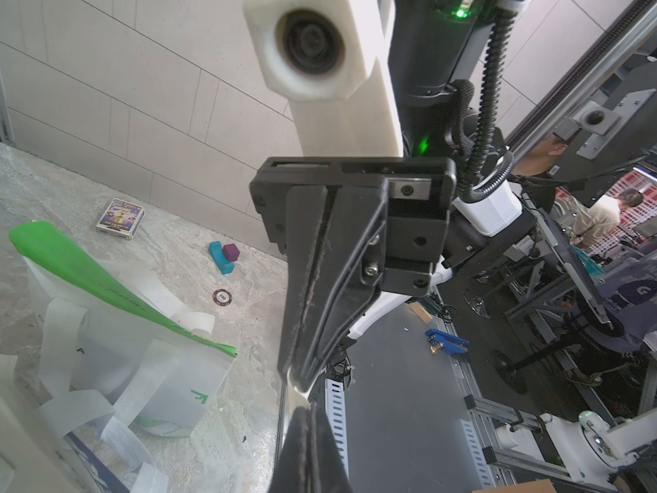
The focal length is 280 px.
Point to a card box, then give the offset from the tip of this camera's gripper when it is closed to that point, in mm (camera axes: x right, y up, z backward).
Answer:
[121, 217], offset (-429, 110, -457)

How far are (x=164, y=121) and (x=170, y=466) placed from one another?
0.59m

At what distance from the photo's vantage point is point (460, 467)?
1.925 feet

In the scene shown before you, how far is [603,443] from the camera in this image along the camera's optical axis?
0.68 metres

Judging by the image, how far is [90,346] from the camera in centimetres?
23.6

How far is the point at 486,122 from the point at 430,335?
30.08 inches

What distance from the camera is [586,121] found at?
539 mm

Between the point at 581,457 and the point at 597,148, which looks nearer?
the point at 597,148

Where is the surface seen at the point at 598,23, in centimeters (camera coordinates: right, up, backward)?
(44.9, 34.9, -51.2)

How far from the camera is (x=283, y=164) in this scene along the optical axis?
0.15 m

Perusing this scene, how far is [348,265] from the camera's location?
4.54 inches

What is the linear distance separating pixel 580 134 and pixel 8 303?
977mm

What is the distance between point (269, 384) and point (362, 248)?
1.502ft

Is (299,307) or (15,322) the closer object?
(299,307)

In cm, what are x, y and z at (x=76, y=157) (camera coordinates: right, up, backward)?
(-58.1, 19.1, -60.1)

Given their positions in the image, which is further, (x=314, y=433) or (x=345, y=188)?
(x=345, y=188)

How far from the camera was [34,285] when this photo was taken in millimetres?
210

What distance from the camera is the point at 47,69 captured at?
50.2 centimetres
